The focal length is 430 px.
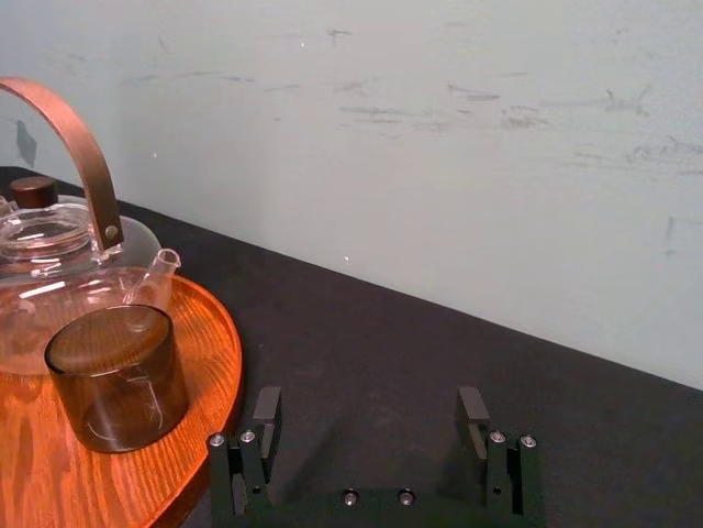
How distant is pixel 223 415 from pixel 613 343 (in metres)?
0.295

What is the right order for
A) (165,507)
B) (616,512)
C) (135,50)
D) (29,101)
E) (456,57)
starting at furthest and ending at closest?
1. (135,50)
2. (456,57)
3. (29,101)
4. (616,512)
5. (165,507)

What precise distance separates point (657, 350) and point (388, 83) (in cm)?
29.6

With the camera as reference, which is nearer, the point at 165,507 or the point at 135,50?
the point at 165,507

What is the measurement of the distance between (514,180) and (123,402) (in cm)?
30.2

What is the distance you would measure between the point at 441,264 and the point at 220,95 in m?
0.292

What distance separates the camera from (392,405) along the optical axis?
28.6 cm

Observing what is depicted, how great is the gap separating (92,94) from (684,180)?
2.161 feet

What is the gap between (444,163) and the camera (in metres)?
0.357

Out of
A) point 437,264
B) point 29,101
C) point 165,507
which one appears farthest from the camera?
point 437,264

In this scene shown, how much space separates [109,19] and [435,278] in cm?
48.3

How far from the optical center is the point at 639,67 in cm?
27.0

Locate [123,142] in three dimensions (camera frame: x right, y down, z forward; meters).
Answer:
(-0.308, -0.172, 0.574)

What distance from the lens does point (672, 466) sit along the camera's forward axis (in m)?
0.249

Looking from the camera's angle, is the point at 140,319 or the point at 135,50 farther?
the point at 135,50

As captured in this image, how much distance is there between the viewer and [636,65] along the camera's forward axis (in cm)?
27.0

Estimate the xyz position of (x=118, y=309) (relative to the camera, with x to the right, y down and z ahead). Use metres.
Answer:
(-0.147, 0.024, 0.267)

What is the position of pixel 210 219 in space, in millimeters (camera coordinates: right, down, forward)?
(-179, -64, 538)

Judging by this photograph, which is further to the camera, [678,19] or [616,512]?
[678,19]

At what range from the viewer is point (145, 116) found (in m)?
0.531

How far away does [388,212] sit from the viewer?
401 millimetres

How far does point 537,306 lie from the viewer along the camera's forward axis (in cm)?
35.9

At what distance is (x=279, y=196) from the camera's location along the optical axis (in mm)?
463
